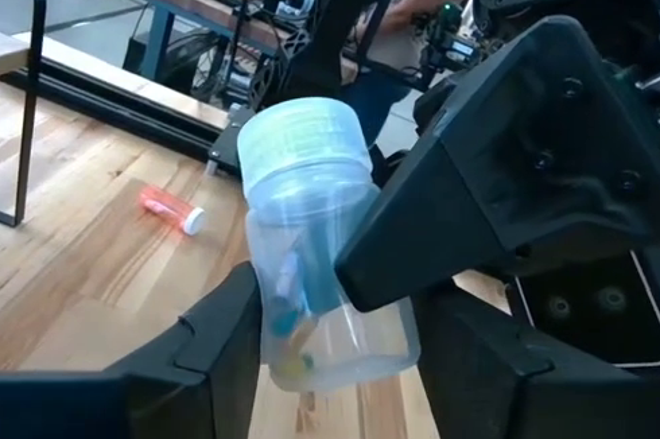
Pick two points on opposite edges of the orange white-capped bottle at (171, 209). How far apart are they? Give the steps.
Real size ≈ 6.7 cm
Edges: (141, 195), (201, 224)
Size in pixels = √((201 - 141)² + (224 - 195)²) = 67 px
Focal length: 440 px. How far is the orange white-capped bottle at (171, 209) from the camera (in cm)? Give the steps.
Distance = focal length · real size / size in pixels = 440 · 6.7 / 67 = 44.0 cm
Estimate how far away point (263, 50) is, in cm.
144.9
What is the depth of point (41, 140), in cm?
45.0
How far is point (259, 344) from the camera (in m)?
0.09
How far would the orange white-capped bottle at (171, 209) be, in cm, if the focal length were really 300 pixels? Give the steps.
Distance = focal length · real size / size in pixels = 300 · 6.7 / 67 = 30.0 cm
